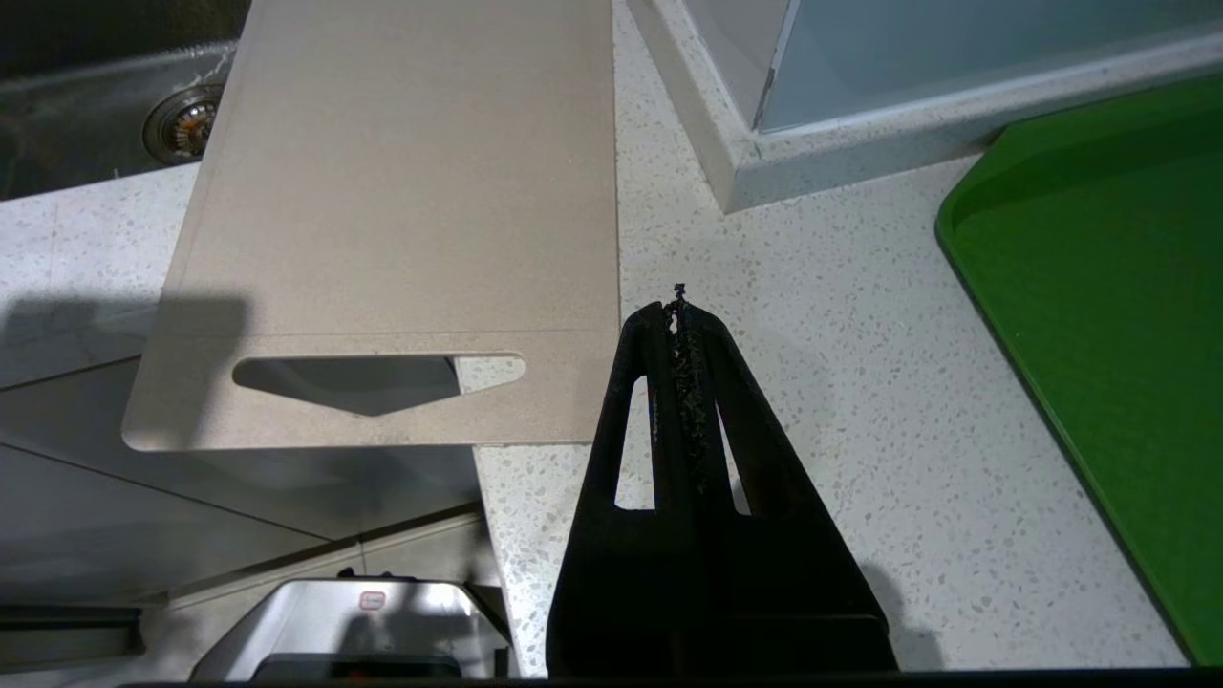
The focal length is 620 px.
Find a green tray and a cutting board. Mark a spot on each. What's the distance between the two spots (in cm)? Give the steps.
Green tray: pixel (1081, 218), depth ≈ 35.0 cm
Cutting board: pixel (401, 221), depth ≈ 35.5 cm
Difference across the image ≈ 39.3 cm
Depth difference = 35.5 - 35.0 = 0.5 cm
Straight-line distance = sqrt(difference across the image^2 + depth difference^2) = sqrt(39.3^2 + 0.5^2) = 39.3 cm
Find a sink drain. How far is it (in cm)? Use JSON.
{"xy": [180, 120], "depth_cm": 71.6}
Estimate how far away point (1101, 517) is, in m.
0.281
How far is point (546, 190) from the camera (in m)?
0.366
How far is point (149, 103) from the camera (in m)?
0.721
